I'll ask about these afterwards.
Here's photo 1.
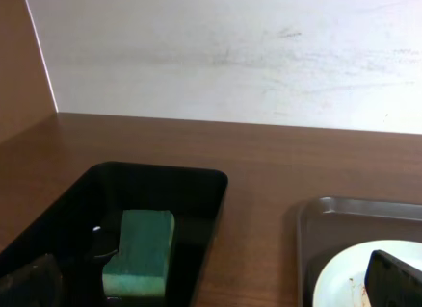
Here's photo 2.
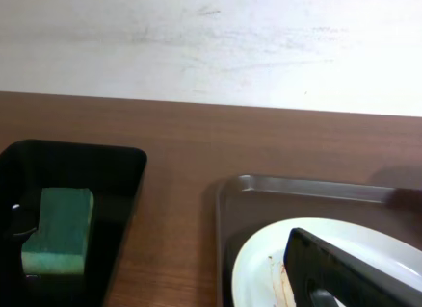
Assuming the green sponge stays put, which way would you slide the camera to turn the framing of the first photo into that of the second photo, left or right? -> right
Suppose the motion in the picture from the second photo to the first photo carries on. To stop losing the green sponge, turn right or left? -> right
